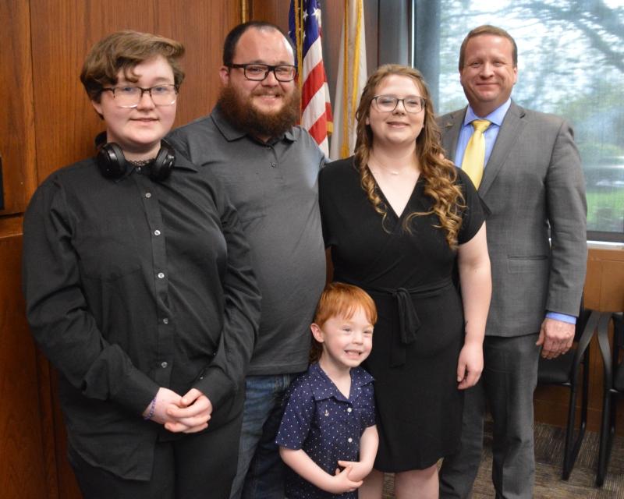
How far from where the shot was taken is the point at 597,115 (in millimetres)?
3629

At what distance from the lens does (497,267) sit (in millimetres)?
2180

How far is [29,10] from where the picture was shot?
5.10ft

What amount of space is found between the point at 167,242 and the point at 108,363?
0.30 m

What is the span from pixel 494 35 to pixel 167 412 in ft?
5.80

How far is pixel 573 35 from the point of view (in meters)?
3.65

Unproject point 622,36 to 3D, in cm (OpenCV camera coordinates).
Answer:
(179, -123, 352)

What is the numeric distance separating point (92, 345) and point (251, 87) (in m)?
0.94

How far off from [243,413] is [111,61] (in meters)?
1.00

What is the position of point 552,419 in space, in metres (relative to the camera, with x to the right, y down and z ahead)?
(1.41, 1.00, 3.58)

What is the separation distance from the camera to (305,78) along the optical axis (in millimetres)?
3104

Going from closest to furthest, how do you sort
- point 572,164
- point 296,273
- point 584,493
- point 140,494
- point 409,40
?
point 140,494 < point 296,273 < point 572,164 < point 584,493 < point 409,40

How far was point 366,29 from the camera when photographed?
151 inches

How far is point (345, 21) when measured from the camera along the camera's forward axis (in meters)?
3.34

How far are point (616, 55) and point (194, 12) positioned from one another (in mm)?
2565

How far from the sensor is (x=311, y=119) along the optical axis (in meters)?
3.06

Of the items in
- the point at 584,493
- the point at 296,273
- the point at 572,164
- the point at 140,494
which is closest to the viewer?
the point at 140,494

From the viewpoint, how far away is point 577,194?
2.12 meters

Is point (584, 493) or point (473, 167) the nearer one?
point (473, 167)

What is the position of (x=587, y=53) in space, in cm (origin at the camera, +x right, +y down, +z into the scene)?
(164, -117, 362)

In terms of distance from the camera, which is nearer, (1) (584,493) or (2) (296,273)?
(2) (296,273)

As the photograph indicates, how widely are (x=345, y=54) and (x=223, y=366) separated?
2353 mm

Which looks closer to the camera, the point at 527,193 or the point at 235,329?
the point at 235,329
